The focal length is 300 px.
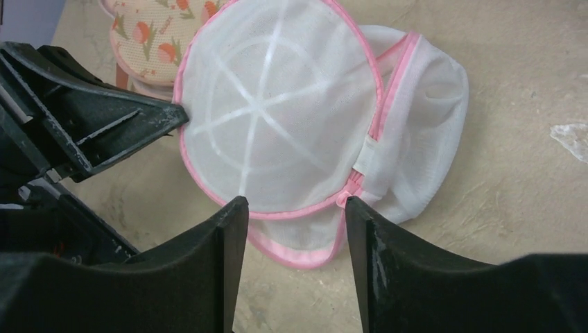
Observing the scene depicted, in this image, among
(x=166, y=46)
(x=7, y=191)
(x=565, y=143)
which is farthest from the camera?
(x=166, y=46)

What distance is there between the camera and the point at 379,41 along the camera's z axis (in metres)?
0.201

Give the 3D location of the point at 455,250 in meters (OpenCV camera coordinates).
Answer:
(0.106, 0.054, 0.203)

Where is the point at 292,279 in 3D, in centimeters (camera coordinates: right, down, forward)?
(-0.6, 9.2, 25.6)

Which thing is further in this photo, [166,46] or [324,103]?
[166,46]

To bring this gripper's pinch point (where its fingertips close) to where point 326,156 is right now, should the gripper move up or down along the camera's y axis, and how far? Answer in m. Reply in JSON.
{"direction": "up", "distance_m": 0.025}

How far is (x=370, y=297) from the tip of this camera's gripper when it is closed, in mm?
61

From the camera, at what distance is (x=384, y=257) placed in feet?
0.277

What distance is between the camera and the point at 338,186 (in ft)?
0.673

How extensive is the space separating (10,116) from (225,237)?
203 millimetres

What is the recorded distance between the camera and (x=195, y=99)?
224 millimetres

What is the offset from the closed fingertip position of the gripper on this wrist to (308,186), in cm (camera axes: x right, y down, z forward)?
(0.8, -0.5, 6.1)

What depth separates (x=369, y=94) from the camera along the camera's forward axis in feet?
0.618

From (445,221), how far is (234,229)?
157mm

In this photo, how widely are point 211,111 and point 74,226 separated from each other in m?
0.326

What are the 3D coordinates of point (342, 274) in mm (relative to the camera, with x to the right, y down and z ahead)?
(33, 81, 237)

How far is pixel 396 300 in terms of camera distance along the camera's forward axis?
74 mm

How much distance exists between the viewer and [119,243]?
1.207 ft

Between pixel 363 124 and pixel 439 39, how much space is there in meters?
0.100

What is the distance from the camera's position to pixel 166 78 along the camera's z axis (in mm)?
322

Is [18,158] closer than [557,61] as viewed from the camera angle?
No

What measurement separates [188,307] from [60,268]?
39 millimetres

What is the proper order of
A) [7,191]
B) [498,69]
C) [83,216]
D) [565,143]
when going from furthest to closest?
1. [83,216]
2. [7,191]
3. [498,69]
4. [565,143]

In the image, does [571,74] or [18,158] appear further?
[18,158]

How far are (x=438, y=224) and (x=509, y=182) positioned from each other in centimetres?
5.2

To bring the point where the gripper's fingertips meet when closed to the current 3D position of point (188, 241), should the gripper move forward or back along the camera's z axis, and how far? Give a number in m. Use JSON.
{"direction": "back", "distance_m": 0.060}

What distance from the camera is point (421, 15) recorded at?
0.771ft
